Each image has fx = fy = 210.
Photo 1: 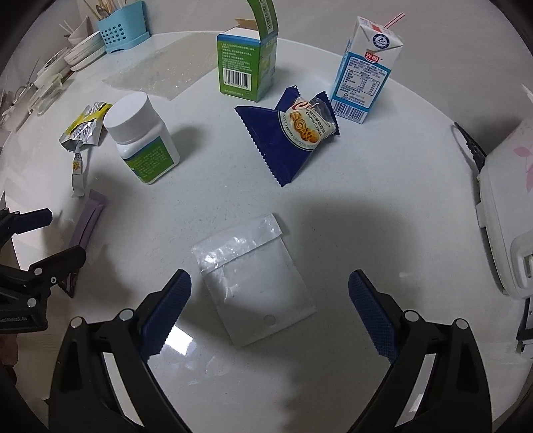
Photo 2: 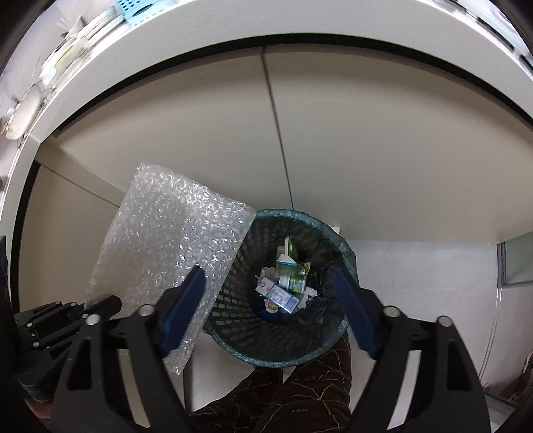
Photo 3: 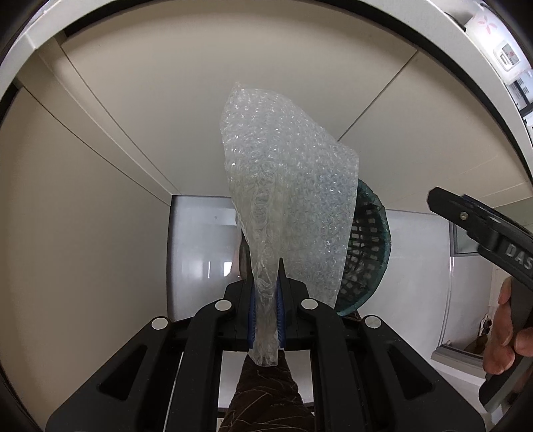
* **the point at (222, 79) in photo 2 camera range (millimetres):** 142
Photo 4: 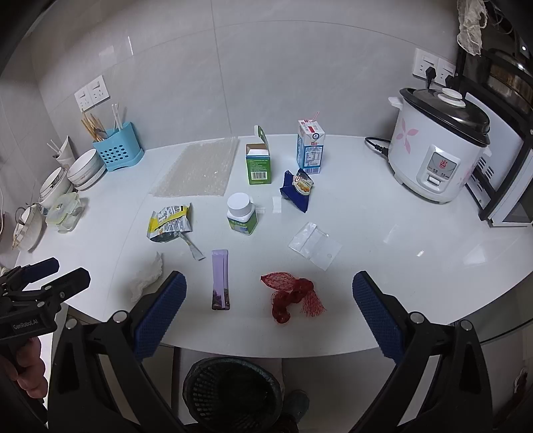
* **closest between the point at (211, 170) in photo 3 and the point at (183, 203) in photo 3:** point at (211, 170) in photo 3
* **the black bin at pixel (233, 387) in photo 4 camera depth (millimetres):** 591
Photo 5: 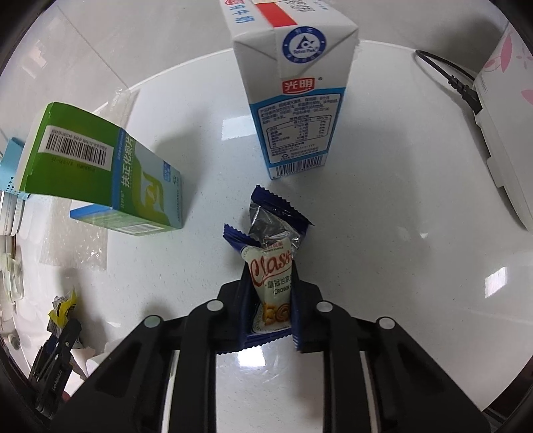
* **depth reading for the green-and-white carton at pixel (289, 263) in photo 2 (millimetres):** 463
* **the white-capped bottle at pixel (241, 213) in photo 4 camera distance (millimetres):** 320
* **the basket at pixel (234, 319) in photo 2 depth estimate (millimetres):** 387
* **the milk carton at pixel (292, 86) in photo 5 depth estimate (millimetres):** 65
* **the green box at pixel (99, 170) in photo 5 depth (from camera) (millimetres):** 68
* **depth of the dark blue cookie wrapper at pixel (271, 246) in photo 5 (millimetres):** 95
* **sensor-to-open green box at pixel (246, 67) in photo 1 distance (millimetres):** 152
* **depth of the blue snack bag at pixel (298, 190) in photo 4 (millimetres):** 371
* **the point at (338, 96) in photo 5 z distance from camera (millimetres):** 72
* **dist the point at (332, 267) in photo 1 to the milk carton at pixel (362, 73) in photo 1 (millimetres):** 168
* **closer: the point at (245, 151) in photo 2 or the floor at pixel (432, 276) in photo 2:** point at (245, 151) in photo 2
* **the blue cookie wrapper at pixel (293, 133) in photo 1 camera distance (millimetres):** 135
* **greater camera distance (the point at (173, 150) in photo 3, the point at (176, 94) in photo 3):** point at (173, 150) in photo 3
